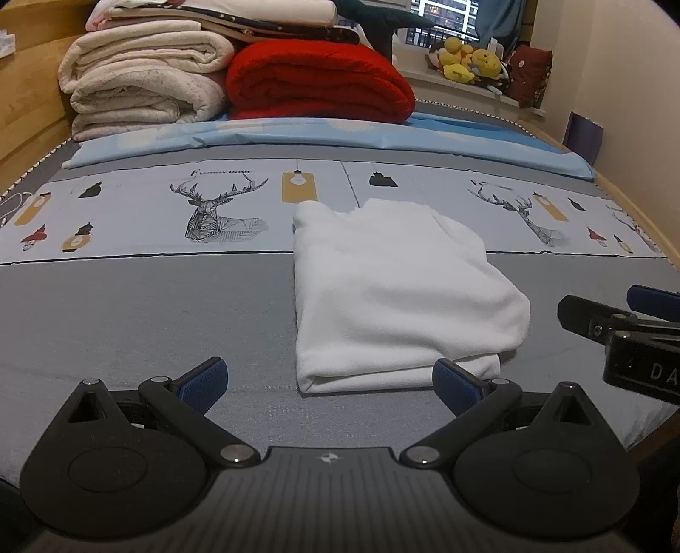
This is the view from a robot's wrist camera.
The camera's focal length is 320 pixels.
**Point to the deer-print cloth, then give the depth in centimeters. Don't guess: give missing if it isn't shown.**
(x=128, y=213), 46.1 centimetres

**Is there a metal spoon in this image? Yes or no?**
No

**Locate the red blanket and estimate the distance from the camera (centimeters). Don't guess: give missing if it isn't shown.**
(x=319, y=81), 76.3 centimetres

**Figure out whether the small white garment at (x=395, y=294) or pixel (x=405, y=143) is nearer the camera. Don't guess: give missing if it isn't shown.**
small white garment at (x=395, y=294)

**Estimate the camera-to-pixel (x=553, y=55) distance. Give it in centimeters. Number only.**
100.4

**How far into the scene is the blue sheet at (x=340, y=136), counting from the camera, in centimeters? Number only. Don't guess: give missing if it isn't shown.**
74.1

